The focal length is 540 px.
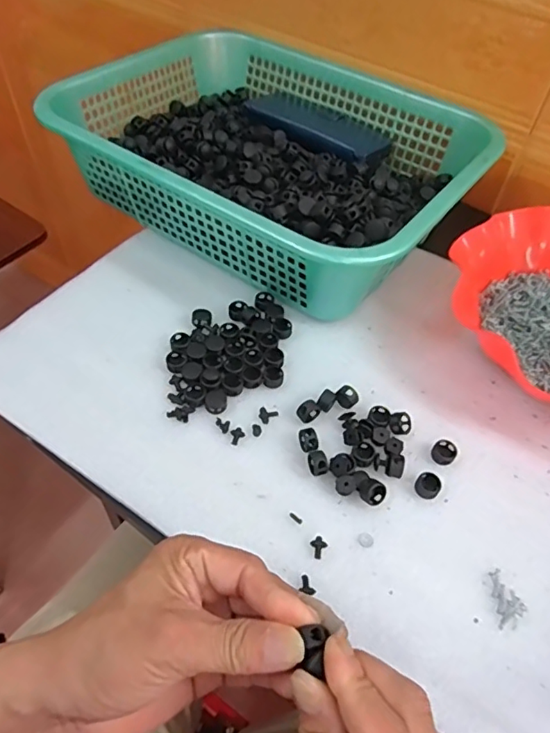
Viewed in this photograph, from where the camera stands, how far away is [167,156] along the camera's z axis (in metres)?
0.538

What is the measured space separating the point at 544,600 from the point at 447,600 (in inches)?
2.48

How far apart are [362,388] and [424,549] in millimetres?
135

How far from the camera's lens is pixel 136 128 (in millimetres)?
586

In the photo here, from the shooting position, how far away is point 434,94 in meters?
0.578

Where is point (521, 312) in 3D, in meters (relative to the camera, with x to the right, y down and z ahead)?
(0.218, -0.048, 0.480)

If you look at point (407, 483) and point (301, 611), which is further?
point (407, 483)

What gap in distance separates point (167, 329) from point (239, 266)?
8.9 cm

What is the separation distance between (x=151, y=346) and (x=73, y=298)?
97 mm

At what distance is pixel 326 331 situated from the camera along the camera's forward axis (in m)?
0.479

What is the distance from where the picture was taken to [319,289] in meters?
0.454

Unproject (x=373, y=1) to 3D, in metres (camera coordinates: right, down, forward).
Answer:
(0.102, -0.376, 0.558)

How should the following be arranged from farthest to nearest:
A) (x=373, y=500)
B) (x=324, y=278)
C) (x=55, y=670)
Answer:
(x=324, y=278) → (x=373, y=500) → (x=55, y=670)

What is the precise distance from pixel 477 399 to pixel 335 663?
0.904 ft

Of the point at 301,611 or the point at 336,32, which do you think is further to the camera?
the point at 336,32

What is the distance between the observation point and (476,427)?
427 millimetres

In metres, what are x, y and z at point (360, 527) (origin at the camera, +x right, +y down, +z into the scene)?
(0.058, 0.110, 0.370)

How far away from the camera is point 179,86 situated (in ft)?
2.126

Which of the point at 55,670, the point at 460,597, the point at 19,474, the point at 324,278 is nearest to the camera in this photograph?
the point at 55,670

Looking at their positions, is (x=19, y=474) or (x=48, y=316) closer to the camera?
(x=48, y=316)

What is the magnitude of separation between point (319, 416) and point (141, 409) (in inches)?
5.46

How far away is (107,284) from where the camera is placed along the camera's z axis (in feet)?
1.644

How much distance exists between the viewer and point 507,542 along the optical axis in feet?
1.210
